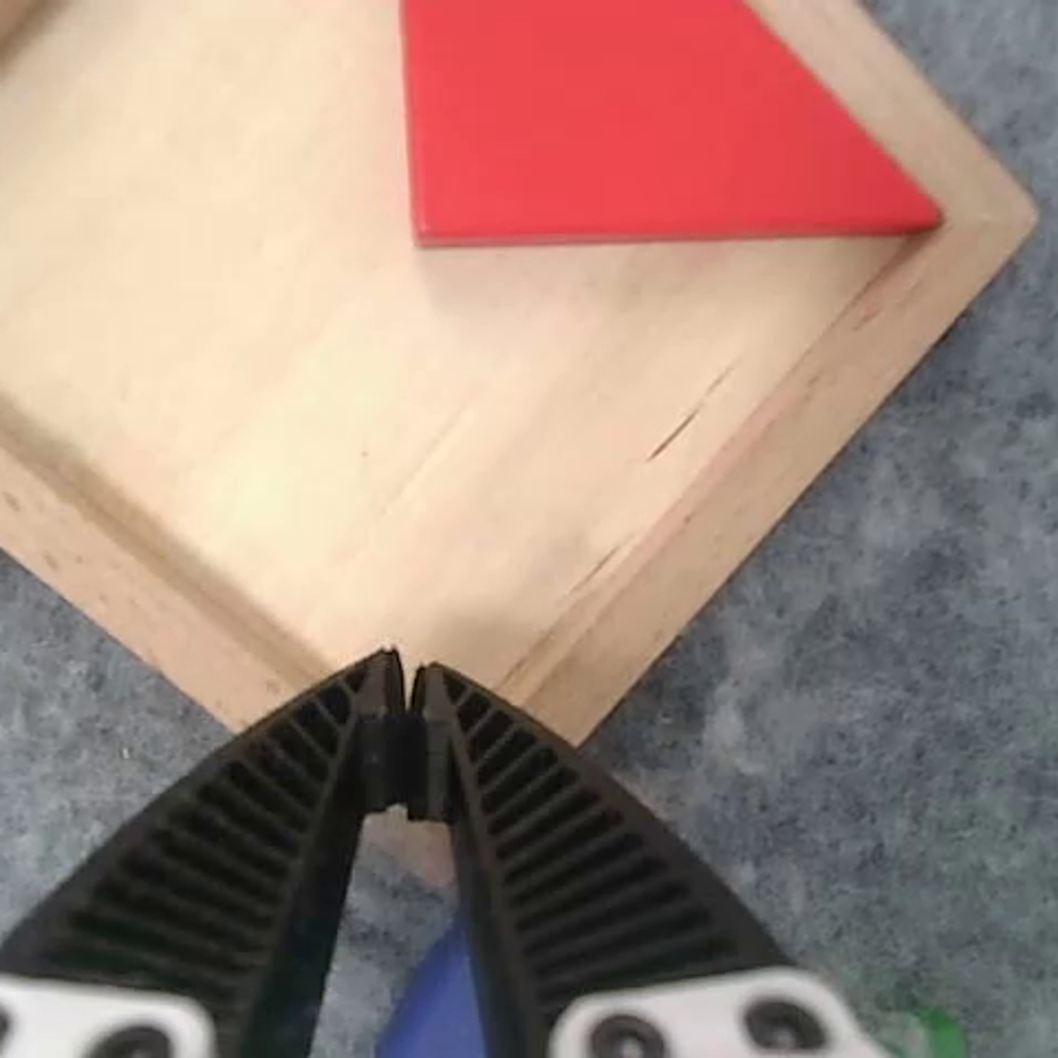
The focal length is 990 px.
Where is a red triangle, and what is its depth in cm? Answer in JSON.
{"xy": [571, 120], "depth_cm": 12.4}
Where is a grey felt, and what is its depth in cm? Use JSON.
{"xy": [904, 732], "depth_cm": 14.9}
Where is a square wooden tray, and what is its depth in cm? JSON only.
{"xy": [91, 258], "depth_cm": 12.6}
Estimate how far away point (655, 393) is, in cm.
13.7
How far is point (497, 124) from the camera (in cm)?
12.3
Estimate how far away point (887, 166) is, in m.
0.129
